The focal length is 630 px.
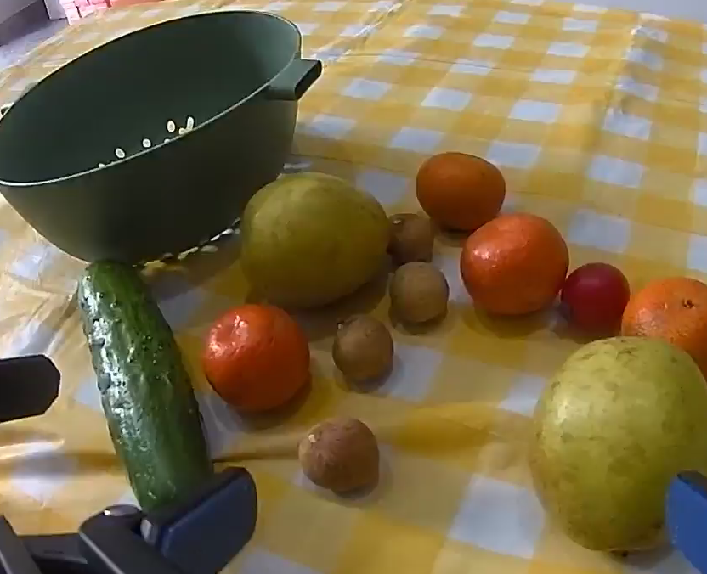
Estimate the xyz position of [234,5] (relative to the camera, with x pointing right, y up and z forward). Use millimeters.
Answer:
(-143, 313, 659)

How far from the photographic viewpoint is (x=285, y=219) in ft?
0.844

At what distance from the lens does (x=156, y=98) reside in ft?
1.394

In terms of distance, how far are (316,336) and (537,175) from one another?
158 mm

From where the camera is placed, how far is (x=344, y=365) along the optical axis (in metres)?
0.252

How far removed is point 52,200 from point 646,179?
12.28 inches

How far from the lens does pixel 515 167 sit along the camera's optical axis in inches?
13.85

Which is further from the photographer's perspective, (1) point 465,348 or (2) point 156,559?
(1) point 465,348

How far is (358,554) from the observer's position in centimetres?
20.8

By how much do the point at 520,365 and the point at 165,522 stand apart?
0.187 metres

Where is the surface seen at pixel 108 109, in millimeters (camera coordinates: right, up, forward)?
(-174, 123, 411)

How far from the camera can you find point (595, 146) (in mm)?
356

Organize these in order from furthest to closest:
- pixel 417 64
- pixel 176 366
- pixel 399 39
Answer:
pixel 399 39
pixel 417 64
pixel 176 366

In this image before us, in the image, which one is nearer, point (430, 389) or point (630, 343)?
point (630, 343)

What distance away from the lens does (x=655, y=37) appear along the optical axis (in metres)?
0.467

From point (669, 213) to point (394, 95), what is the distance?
0.212 meters

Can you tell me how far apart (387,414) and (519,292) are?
73 mm

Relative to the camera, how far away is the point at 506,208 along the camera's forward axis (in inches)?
12.76

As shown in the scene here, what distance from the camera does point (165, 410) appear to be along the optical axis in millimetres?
226

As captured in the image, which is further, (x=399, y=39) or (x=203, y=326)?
(x=399, y=39)

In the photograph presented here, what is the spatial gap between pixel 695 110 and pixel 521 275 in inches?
9.43

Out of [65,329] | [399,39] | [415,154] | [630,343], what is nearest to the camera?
[630,343]

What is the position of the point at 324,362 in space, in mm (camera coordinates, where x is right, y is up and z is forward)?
(-13, -32, 271)
